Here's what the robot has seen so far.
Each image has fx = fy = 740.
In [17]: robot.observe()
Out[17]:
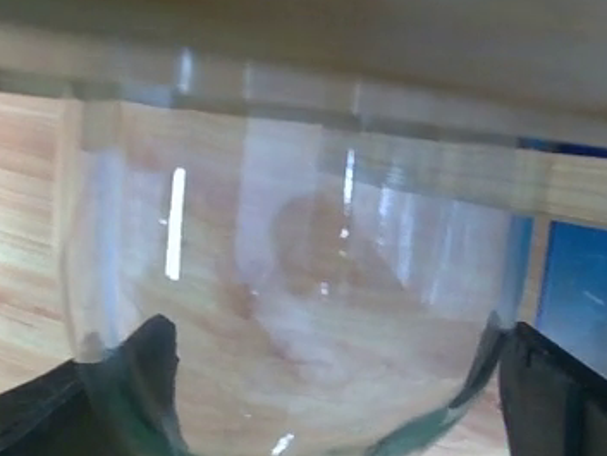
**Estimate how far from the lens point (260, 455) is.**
Point (260, 455) sits 3.6 inches from the camera.

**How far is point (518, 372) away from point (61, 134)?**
The vector from point (518, 372) to point (61, 134) has a length of 7.1 inches.

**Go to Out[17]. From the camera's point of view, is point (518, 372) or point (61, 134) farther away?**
Comparing how far point (61, 134) and point (518, 372) are from the camera, the farther is point (61, 134).

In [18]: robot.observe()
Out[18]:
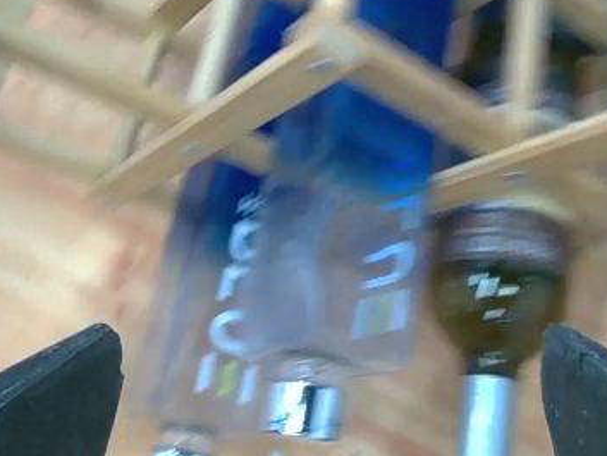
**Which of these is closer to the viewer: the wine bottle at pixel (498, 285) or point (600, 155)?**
Of the wine bottle at pixel (498, 285) and point (600, 155), the lower depth value goes to point (600, 155).

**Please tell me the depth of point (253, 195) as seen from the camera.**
Seen from the camera, point (253, 195) lies at a depth of 15.9 inches.

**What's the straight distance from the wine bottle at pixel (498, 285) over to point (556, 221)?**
The segment joining the wine bottle at pixel (498, 285) and point (556, 221) has a length of 1.7 inches.

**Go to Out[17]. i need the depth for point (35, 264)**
In camera coordinates, point (35, 264) has a depth of 11.1 inches.

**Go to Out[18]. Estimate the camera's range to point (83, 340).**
From where the picture was taken, point (83, 340) is about 5.4 inches away.

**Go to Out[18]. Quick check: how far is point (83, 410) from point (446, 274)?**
The distance of point (83, 410) from point (446, 274) is about 10.2 inches.

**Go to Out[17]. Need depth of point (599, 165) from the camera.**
Along the camera's viewing axis, point (599, 165) is 3.5 inches out.

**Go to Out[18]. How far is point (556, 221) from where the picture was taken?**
The distance from the camera to point (556, 221) is 14.1 inches.

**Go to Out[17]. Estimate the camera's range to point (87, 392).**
The camera is separated from point (87, 392) by 4.4 inches.

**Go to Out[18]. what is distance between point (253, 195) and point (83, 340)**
The 3D distance between point (253, 195) and point (83, 340) comes to 10.6 inches.

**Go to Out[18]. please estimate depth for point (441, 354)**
From where the picture was taken, point (441, 354) is about 17.7 inches away.

